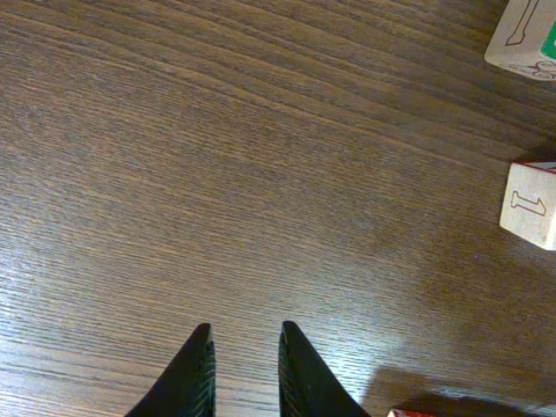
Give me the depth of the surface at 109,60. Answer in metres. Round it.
0.15

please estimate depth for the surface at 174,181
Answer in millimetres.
163

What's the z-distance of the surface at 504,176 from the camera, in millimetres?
179

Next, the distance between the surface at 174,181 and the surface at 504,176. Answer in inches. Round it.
6

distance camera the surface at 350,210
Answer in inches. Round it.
7

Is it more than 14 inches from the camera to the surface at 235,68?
nope

